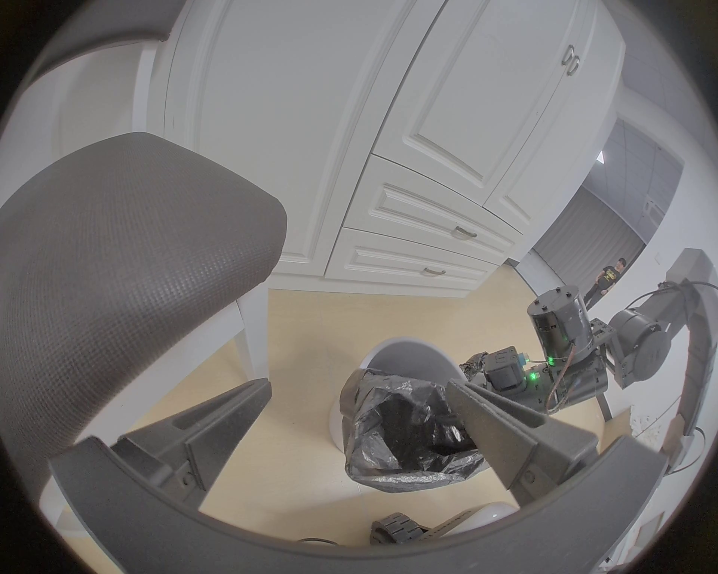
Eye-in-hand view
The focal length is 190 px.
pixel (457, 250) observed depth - 637 mm.
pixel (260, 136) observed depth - 266 mm.
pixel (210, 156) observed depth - 257 mm.
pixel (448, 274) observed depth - 744 mm.
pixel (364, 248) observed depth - 538 mm.
